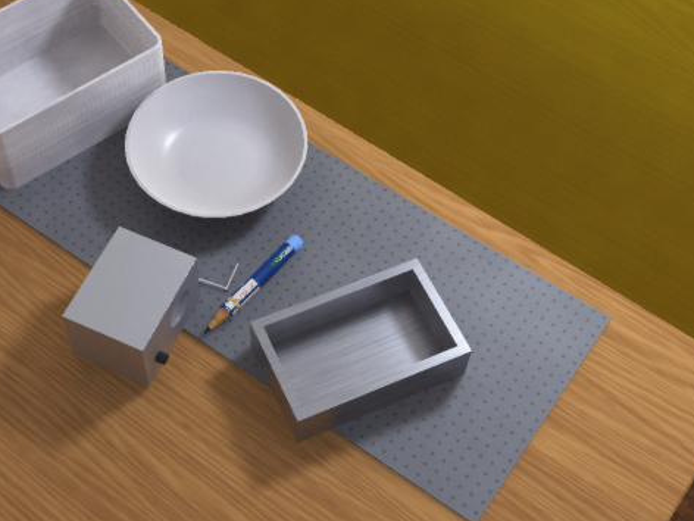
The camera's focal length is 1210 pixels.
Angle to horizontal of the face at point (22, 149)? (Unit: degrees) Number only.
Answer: 90
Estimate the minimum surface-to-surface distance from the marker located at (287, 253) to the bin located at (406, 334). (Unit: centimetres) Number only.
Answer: 2.8
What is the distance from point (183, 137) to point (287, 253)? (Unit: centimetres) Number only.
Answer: 15.8
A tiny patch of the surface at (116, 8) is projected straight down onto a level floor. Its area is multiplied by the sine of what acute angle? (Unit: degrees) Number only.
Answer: 0
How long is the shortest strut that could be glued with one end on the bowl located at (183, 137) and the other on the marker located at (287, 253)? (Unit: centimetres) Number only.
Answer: 3.4
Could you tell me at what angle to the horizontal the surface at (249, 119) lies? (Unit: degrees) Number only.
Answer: 35
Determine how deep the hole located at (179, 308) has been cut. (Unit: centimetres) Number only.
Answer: 0.3
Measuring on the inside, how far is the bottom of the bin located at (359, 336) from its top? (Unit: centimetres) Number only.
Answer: 3.4
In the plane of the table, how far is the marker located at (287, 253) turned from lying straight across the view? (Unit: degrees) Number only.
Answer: 51
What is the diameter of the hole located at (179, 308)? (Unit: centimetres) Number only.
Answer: 3.2
